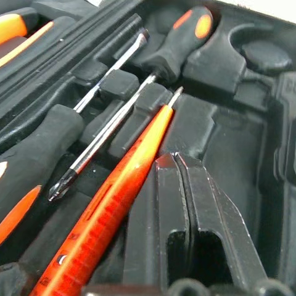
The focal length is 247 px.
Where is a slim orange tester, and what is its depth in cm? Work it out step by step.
Location: (111, 209)
Endpoints: (95, 196), (125, 216)
Span in pixels = sqrt((125 - 95)^2 + (216 - 196)^2) = 36 px
Actual span: about 1.4 cm
Distance from the camera = focal length * actual span / span in pixels = 247 * 1.4 / 36 = 9.6 cm
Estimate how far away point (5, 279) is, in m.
0.077
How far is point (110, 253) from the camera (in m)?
0.085
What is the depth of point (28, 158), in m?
0.099
